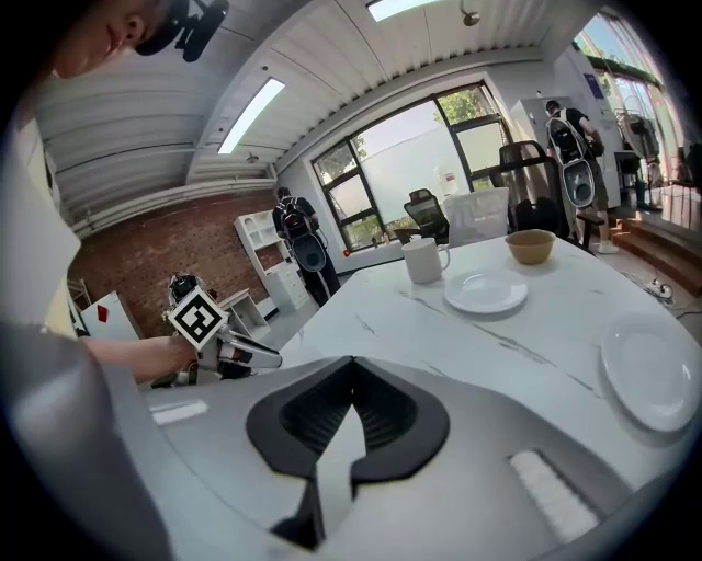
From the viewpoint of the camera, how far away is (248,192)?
9.396ft

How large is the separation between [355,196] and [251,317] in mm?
2904

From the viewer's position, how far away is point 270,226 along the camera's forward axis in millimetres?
3017

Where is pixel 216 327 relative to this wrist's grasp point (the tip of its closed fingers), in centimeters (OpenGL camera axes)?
(-18.9, -2.1, -8.3)

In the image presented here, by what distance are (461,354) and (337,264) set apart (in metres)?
3.431

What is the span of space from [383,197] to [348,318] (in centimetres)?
294.3

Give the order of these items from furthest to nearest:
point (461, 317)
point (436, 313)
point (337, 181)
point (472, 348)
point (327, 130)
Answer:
1. point (337, 181)
2. point (327, 130)
3. point (436, 313)
4. point (461, 317)
5. point (472, 348)

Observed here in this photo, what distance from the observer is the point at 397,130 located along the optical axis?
7.349 feet

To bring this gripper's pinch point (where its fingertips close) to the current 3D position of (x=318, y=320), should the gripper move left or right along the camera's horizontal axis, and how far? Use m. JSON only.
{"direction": "left", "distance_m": 0.088}

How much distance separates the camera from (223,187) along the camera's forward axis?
2196mm

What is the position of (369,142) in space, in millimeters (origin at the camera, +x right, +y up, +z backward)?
(257, 2369, -2514)

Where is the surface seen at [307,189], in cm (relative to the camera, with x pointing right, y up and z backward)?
(-95.7, 174.4, -308.5)

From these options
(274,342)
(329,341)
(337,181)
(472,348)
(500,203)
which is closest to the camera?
(472,348)

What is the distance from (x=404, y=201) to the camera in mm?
2717

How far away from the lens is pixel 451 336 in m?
0.210

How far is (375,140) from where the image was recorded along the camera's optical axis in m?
2.455

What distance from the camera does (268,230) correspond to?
2.974 m

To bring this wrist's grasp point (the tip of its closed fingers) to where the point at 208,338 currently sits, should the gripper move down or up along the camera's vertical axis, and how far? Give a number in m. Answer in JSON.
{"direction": "down", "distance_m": 0.034}

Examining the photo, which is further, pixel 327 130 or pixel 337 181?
pixel 337 181

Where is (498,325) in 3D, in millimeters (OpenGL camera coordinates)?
(201, -72, -183)

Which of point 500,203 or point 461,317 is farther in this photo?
point 500,203

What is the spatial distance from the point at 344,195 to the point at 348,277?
167.6 cm

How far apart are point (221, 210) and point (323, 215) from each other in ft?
6.375

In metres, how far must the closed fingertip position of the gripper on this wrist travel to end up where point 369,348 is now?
0.171

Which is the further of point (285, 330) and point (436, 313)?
point (285, 330)

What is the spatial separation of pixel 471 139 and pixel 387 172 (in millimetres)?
1503

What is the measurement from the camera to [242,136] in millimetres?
1759
